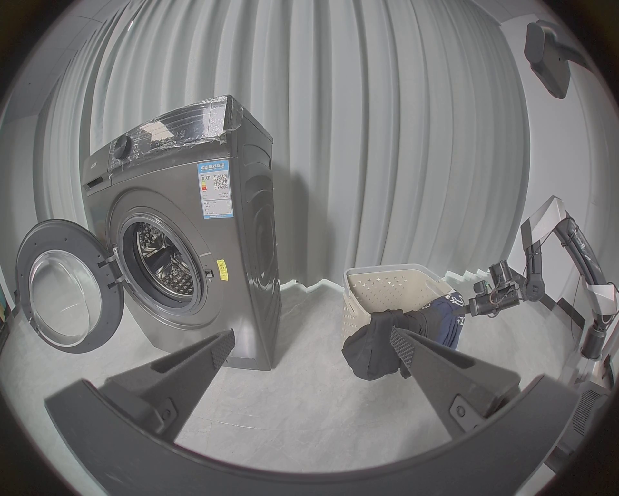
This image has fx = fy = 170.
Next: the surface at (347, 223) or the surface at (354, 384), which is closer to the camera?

the surface at (354, 384)

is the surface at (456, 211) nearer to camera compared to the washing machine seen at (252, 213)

no

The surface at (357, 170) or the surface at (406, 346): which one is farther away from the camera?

the surface at (357, 170)

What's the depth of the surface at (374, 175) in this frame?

83.0 centimeters

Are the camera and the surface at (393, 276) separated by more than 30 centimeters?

yes

